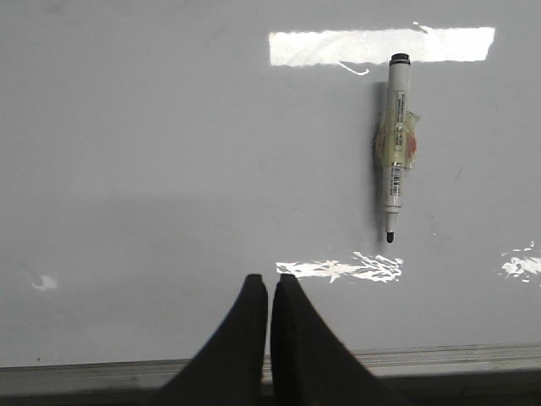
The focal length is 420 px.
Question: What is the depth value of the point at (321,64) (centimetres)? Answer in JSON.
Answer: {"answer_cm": 32.9}

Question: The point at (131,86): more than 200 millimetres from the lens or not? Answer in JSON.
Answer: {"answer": true}

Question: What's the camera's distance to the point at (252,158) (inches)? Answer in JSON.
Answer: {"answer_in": 12.5}

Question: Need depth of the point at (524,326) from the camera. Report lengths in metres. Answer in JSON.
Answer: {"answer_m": 0.315}

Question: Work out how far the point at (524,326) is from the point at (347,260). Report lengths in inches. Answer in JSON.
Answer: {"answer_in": 5.5}

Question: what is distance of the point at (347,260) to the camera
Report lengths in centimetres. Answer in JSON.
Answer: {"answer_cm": 31.2}

